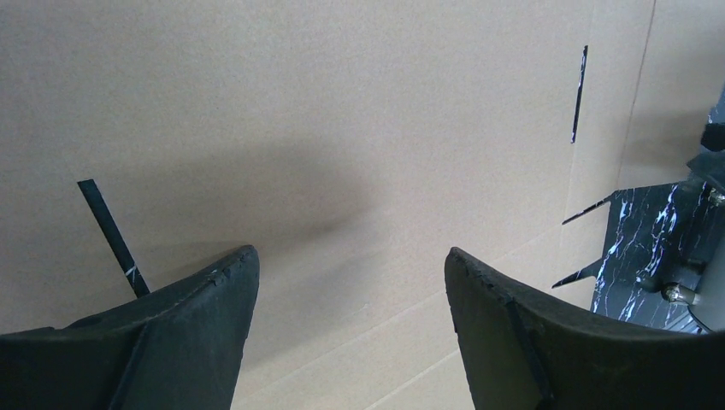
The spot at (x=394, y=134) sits 0.16 m from the camera.
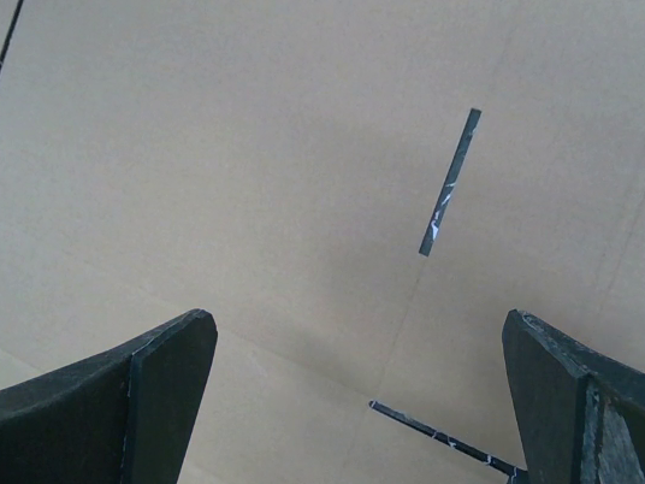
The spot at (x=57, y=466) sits 0.08 m from the camera.
